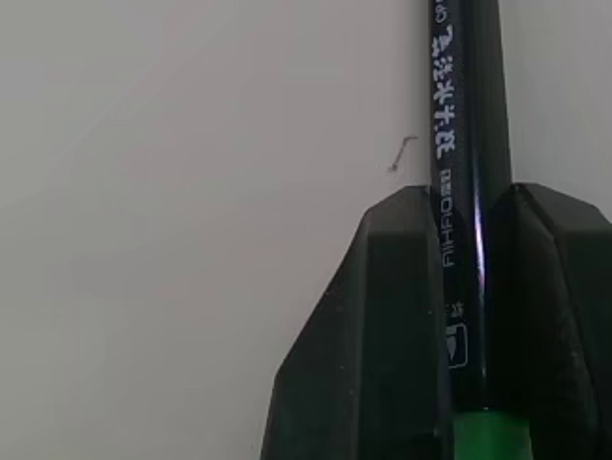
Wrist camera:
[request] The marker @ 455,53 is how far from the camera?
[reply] 10.2 centimetres
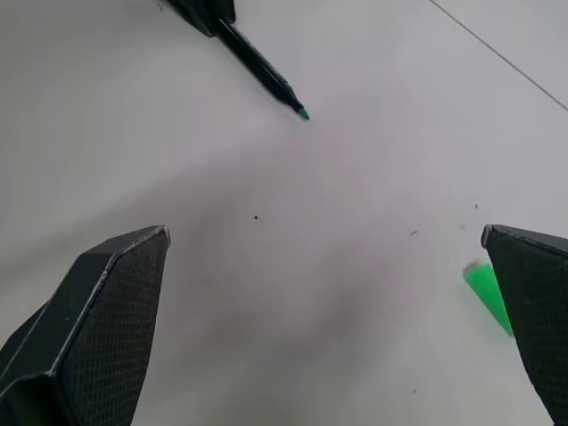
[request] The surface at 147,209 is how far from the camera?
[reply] 19.0 centimetres
